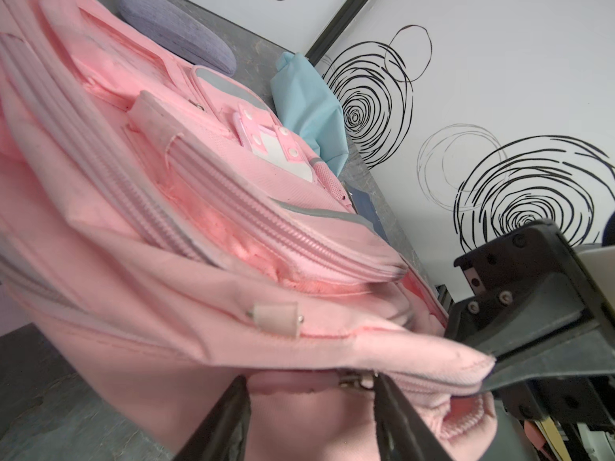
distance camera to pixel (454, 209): 679 millimetres
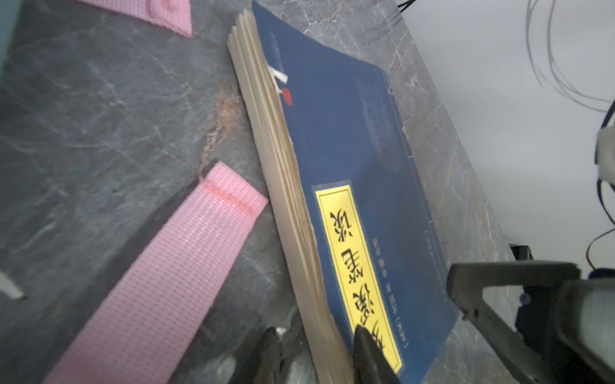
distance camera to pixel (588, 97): 249 millimetres
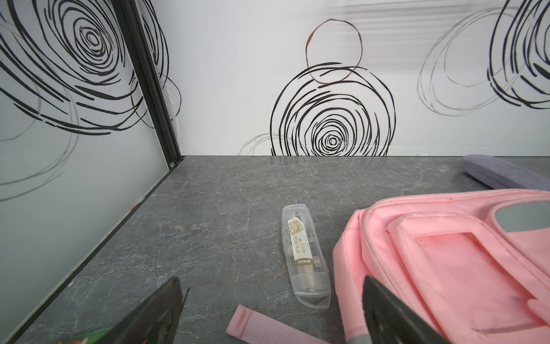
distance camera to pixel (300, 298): 210 millimetres
